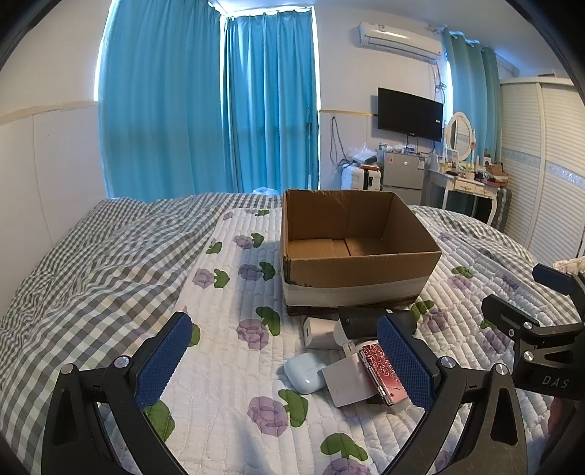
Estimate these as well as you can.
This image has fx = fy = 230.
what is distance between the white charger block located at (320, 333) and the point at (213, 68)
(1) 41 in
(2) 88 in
2
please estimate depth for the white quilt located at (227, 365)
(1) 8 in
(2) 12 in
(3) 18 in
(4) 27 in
1
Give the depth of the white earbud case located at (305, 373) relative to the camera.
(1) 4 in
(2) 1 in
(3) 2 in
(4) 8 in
4
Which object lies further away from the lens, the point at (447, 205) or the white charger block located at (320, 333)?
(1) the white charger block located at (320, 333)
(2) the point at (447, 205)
2
